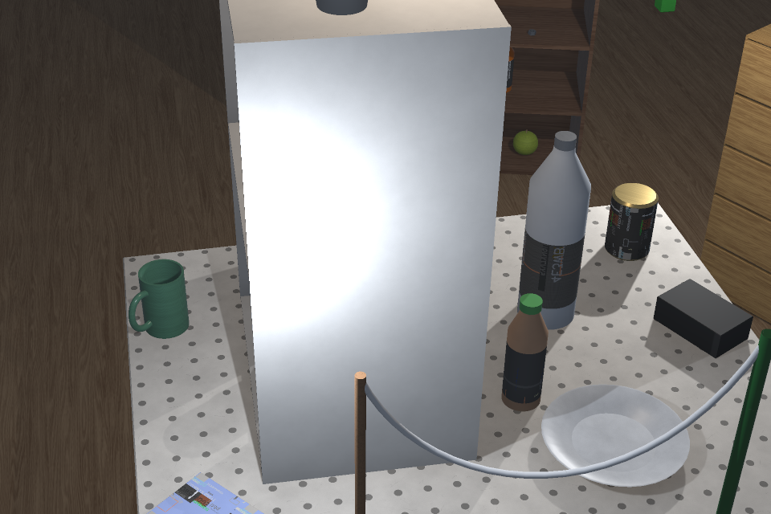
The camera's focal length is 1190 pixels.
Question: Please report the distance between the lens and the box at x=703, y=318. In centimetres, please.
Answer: 176

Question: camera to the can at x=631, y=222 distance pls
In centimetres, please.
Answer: 191

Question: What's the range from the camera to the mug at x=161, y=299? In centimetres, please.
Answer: 174

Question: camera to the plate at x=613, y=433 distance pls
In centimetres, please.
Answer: 162

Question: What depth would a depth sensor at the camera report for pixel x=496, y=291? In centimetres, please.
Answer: 189

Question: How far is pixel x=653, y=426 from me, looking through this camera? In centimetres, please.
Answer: 163

